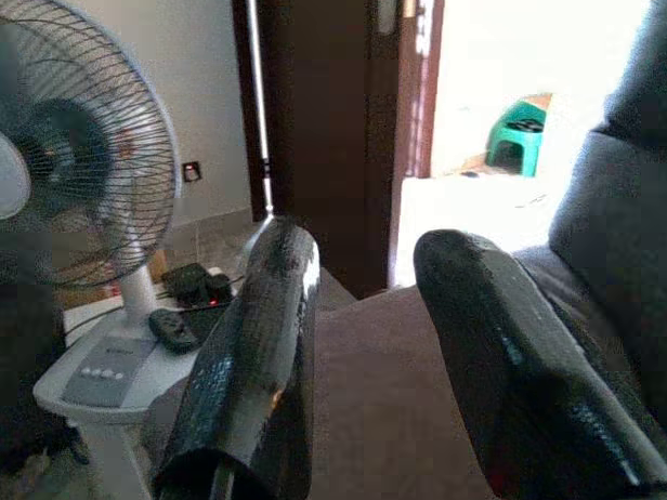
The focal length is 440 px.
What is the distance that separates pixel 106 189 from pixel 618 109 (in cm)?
68.8

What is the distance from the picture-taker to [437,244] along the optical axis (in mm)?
94

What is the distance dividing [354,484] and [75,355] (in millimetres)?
593

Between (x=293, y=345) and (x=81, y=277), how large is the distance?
23.98 inches

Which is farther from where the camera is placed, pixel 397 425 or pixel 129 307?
pixel 129 307

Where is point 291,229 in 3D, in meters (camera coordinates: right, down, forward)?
(-0.009, -0.004, 0.095)

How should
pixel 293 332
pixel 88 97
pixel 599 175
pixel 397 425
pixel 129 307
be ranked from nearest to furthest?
pixel 293 332 → pixel 397 425 → pixel 88 97 → pixel 599 175 → pixel 129 307

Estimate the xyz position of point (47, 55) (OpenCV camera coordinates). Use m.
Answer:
(-0.318, -0.216, 0.475)

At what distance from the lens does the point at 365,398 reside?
0.410 metres

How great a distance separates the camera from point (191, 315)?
0.786 metres

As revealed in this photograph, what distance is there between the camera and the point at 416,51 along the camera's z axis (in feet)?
3.382

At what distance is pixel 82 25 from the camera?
17.96 inches

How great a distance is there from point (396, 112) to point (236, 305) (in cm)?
106.7

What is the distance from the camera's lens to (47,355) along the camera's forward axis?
34.78 inches

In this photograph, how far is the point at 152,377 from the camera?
691mm

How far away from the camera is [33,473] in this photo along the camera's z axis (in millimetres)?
924

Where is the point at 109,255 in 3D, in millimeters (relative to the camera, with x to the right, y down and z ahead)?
(-288, 7, 556)

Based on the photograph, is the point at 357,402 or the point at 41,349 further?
the point at 41,349

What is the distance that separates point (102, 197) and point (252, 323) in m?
0.547

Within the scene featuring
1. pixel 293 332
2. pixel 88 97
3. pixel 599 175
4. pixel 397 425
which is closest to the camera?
pixel 293 332

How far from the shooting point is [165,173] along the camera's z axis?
1.653 ft

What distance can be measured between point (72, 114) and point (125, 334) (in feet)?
1.314

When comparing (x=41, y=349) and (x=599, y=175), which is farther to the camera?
(x=41, y=349)
